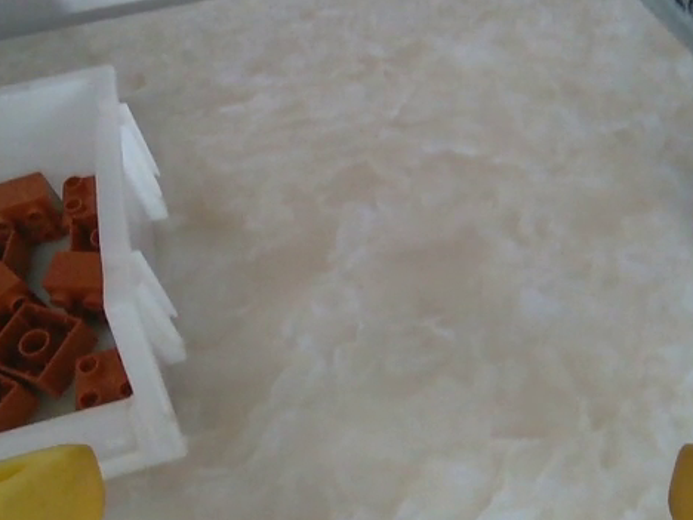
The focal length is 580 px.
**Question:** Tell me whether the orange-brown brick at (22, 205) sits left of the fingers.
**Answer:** yep

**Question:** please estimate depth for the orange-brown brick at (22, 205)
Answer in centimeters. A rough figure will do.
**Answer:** 29 cm

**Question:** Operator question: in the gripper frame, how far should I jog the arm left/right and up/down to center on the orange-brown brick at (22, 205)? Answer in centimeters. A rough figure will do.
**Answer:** 18 cm to the left, 3 cm down

